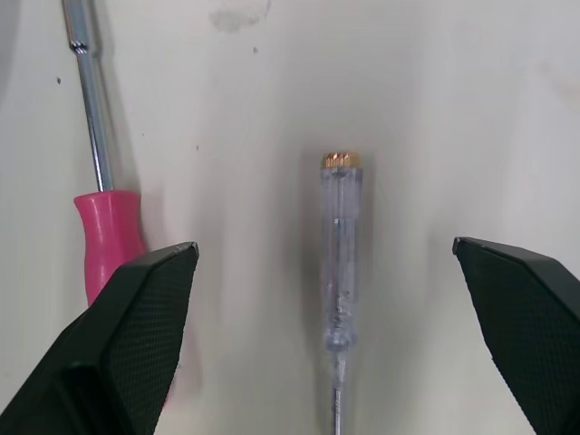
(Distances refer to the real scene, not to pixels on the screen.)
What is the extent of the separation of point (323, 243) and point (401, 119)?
54 millimetres

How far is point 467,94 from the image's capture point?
0.13 meters

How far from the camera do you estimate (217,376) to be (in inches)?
5.62

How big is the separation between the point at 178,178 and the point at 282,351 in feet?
0.26

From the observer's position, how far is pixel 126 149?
141mm

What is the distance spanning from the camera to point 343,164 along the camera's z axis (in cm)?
12.8

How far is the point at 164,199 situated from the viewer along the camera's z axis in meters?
0.14

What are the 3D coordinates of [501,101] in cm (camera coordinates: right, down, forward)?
(7.5, -4.2, 12.7)

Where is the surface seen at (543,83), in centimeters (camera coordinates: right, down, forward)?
(9.0, -4.8, 12.6)

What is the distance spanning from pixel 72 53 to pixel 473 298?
0.557ft

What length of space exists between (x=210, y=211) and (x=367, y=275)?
2.55 inches

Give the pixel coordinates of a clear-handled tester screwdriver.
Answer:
(340, 263)

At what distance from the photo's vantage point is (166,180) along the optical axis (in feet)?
0.46

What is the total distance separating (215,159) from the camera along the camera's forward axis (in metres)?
0.14

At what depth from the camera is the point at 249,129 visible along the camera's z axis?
0.14 m
